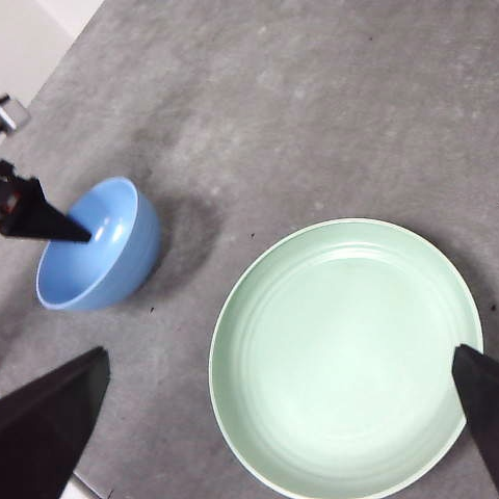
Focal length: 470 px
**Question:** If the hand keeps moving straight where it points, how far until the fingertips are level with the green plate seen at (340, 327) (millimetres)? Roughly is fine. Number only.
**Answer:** 203

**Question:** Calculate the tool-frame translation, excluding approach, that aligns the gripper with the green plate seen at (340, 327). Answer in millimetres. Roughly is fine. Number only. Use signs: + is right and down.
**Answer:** [+45, +112]

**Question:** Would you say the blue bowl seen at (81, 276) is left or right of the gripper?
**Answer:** left

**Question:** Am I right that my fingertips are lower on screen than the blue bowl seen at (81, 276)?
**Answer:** yes

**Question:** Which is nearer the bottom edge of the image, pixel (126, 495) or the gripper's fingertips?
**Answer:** pixel (126, 495)

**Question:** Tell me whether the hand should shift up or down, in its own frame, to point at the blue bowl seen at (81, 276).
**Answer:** down

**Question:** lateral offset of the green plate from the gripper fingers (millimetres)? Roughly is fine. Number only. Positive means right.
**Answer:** +45

